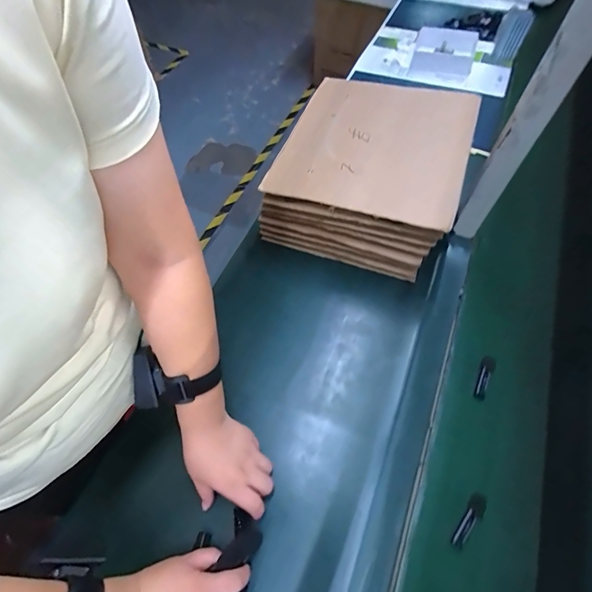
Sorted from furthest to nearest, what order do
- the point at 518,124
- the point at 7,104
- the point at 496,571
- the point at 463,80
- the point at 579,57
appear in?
1. the point at 463,80
2. the point at 496,571
3. the point at 518,124
4. the point at 579,57
5. the point at 7,104

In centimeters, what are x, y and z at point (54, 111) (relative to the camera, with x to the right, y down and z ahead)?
(-12.9, -9.9, 19.7)

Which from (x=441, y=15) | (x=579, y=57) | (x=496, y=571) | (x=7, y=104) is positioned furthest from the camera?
(x=441, y=15)

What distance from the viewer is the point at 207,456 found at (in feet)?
1.417

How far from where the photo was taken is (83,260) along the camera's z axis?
0.815 ft

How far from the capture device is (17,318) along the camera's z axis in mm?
223

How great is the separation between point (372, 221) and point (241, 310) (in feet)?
0.919

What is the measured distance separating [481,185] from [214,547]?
25.40 inches

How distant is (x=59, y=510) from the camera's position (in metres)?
0.459

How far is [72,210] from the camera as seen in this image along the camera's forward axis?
230mm

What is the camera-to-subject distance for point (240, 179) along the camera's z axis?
6.097 feet

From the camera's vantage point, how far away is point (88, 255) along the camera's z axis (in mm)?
251

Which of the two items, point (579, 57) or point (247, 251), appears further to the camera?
point (247, 251)

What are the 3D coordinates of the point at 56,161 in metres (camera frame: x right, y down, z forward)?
(-0.136, -0.077, 0.209)

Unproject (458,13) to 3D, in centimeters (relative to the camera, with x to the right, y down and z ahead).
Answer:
(50.8, -88.4, 114.8)

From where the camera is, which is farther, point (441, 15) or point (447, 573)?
point (441, 15)

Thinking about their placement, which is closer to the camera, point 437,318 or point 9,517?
point 9,517

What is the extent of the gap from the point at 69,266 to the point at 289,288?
456 mm

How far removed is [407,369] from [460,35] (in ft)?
3.002

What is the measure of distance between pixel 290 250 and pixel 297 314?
13.1cm

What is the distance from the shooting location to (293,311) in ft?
2.159

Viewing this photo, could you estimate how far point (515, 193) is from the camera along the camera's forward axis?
61.0 cm

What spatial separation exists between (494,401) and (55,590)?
0.627 metres
